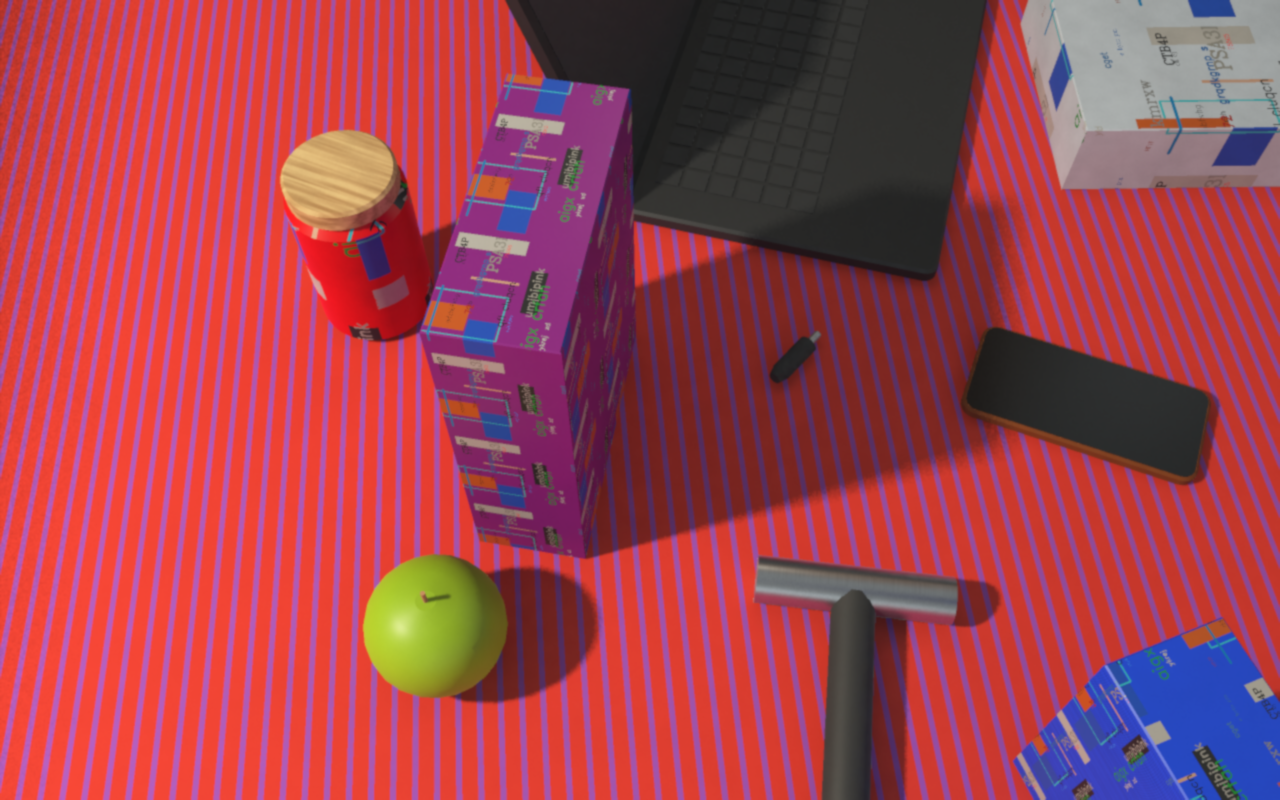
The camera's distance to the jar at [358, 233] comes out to 69.9 cm.
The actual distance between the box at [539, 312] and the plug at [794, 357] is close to 27.2 cm.
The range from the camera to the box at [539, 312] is 53.5 cm.
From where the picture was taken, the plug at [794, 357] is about 76.7 cm away.
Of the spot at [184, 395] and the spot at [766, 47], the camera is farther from the spot at [766, 47].
